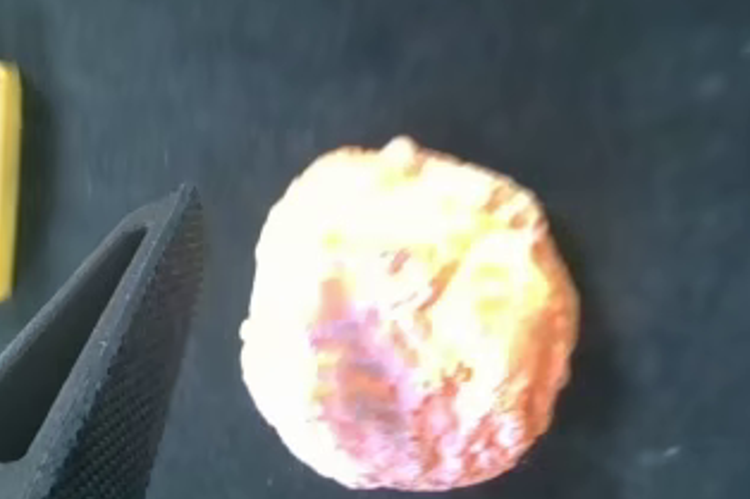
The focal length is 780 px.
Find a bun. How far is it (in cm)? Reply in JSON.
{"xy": [412, 316], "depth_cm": 14.9}
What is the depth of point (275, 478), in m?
0.213
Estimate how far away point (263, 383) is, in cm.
16.1
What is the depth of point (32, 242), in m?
0.218
